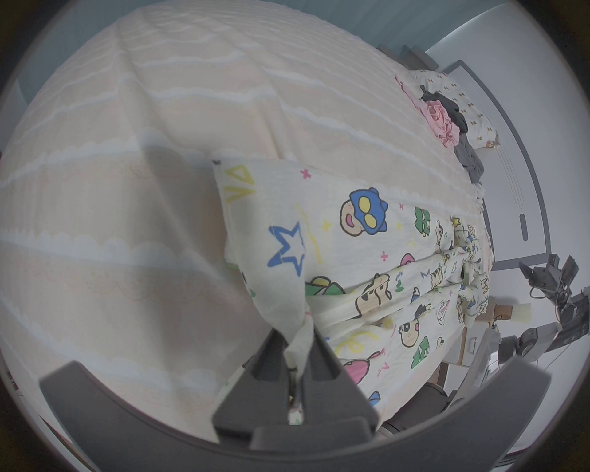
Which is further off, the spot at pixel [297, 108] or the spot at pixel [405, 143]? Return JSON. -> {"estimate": "spot at pixel [405, 143]"}
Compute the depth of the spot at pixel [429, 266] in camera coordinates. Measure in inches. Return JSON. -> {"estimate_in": 5.5}
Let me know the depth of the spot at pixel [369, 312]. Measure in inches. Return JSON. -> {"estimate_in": 4.0}
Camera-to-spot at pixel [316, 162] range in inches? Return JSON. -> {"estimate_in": 5.2}
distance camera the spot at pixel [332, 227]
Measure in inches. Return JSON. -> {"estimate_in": 4.0}
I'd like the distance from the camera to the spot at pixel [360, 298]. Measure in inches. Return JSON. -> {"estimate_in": 3.9}
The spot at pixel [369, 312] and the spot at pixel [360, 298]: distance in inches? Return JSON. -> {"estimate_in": 0.6}
